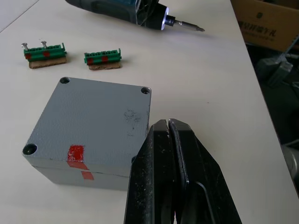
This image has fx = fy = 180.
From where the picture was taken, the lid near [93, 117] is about 132 mm away.
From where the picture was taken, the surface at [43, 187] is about 151 mm away.
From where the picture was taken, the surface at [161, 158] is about 65 mm away.
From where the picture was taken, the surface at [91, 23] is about 312 mm away.
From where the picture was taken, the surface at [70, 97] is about 142 mm away.
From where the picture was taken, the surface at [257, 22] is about 1066 mm away.
